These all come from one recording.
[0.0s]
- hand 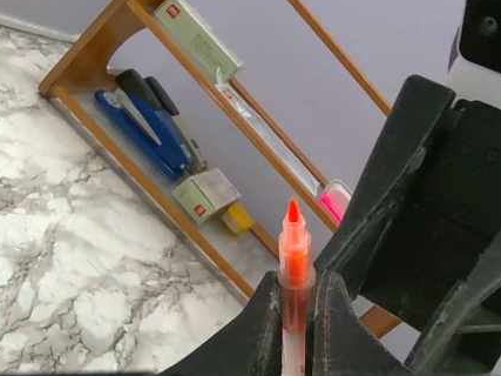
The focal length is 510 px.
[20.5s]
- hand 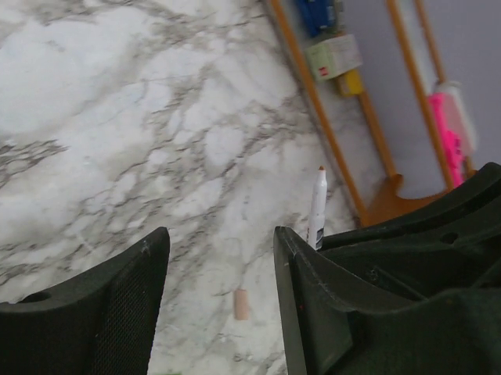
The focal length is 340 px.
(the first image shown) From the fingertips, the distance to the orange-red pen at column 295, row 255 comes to 1.2 inches.
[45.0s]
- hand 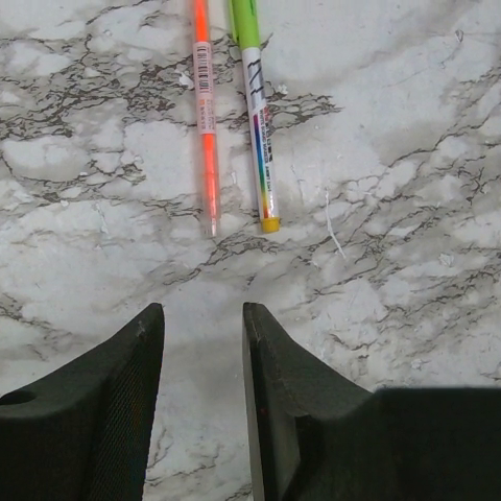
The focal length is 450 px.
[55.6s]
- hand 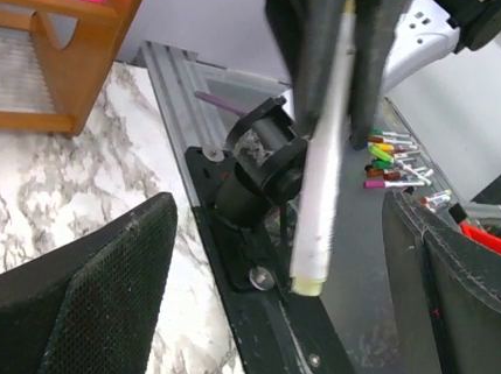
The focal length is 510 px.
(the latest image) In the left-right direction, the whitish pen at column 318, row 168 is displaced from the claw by 0.5 inches to the right.
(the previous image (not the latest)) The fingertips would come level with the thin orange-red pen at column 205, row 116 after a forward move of 4.9 inches.
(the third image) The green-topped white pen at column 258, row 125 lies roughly 5.1 inches from the fingertips.
